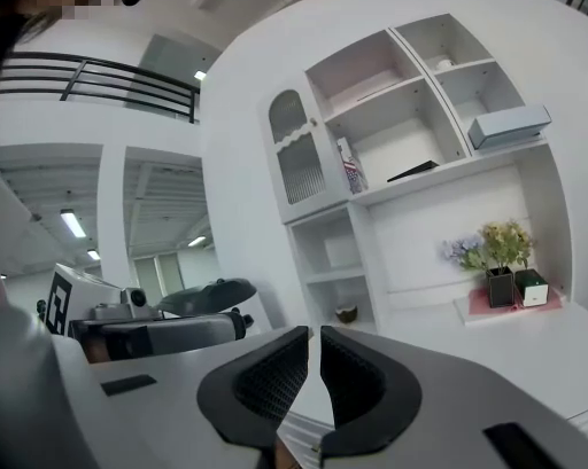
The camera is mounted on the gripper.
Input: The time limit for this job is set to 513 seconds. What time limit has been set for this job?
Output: 513 seconds
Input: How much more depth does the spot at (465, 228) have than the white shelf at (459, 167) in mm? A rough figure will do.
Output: 128mm
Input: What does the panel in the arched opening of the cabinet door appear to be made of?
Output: It appears to be made of ribbed glass or clear plastic.
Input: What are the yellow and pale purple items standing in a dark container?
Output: Flowers in a pot
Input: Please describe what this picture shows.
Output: A dark two-fingered gripper is positioned before a white shelving unit holding a few boxes and a pot of flowers, with a railing and ceiling lights visible in the background.
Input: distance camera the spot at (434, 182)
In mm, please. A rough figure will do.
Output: 523mm
